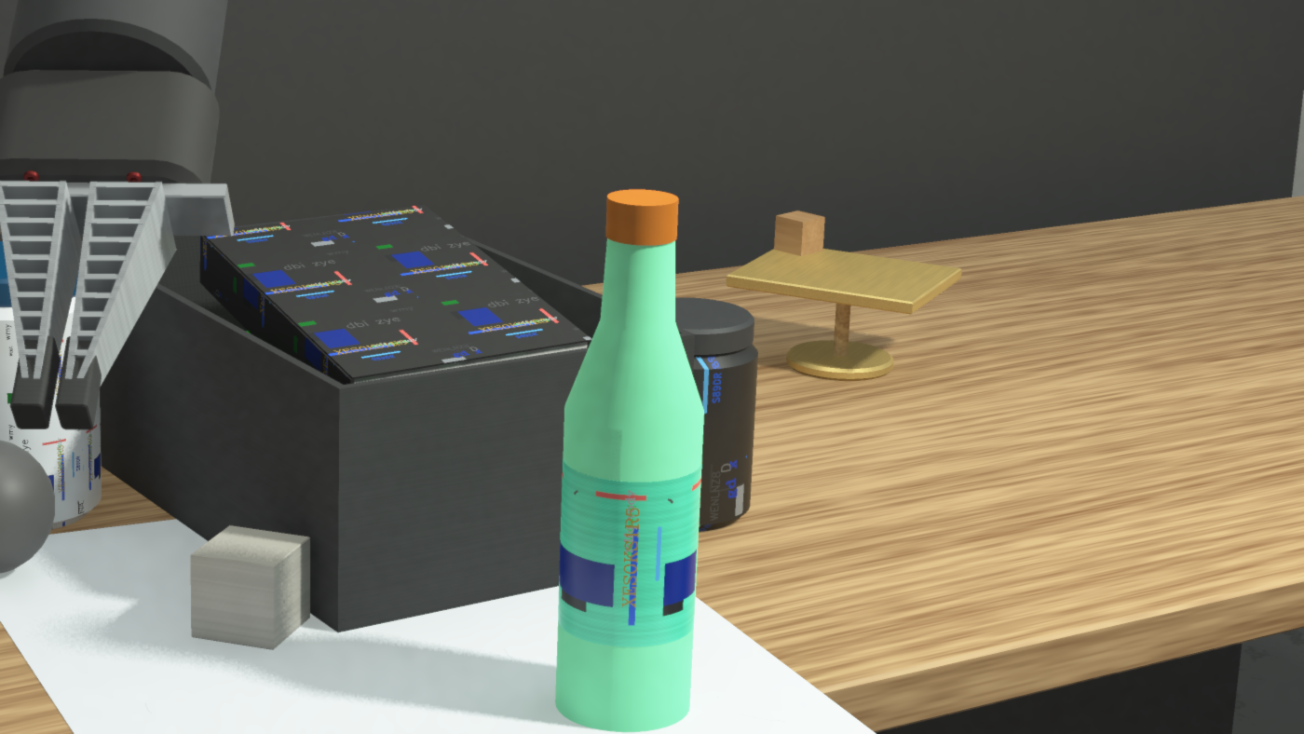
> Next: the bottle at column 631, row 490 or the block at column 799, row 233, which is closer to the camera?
bottle
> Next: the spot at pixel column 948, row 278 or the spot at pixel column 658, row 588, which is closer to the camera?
spot at pixel column 658, row 588
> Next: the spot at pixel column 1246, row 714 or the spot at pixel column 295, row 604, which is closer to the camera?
spot at pixel column 295, row 604
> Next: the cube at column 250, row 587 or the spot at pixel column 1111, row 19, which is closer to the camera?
cube at column 250, row 587
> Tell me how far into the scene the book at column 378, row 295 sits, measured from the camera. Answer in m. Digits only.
1.35
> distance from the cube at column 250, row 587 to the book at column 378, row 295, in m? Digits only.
0.20
